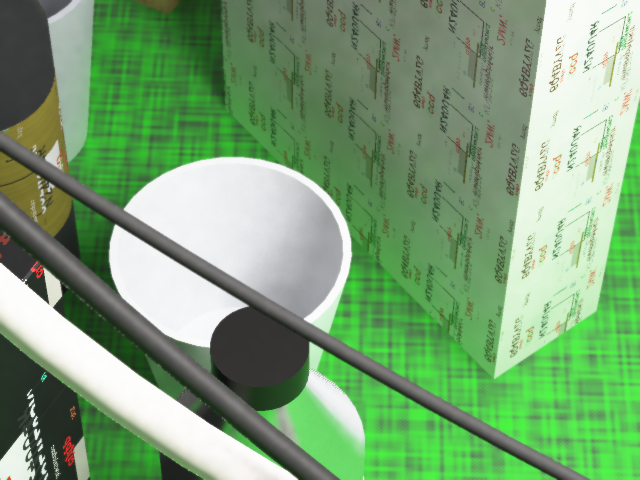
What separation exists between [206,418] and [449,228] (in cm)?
19.0

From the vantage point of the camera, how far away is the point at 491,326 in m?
0.790

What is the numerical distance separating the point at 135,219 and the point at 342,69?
1.403 feet

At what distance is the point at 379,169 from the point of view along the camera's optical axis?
2.634ft

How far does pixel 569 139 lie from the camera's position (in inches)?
28.19

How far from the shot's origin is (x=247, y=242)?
805 millimetres

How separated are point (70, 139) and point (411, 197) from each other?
16.6 cm

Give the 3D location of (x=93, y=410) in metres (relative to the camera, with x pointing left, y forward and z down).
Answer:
(0.091, 0.802, 0.068)

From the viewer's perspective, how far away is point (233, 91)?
2.902 feet

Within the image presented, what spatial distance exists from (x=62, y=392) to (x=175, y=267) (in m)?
0.176

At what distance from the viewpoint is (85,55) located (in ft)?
2.749

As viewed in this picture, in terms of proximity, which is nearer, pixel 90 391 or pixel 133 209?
pixel 90 391

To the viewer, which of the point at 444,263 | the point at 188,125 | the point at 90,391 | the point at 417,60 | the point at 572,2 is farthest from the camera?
the point at 188,125

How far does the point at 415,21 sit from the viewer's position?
28.30 inches

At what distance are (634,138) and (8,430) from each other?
38.6cm

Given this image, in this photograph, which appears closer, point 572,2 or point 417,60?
point 572,2

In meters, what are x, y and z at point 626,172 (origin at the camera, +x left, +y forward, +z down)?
(-0.135, 0.882, -0.030)

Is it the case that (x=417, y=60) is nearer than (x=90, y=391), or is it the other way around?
(x=90, y=391)

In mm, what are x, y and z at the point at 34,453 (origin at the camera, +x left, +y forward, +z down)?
(90, 630, 67)

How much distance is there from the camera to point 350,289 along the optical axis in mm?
841

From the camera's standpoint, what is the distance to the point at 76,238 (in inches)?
32.85

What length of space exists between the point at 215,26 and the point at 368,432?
0.765 feet

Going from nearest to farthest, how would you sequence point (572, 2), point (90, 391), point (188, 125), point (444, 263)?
point (90, 391)
point (572, 2)
point (444, 263)
point (188, 125)
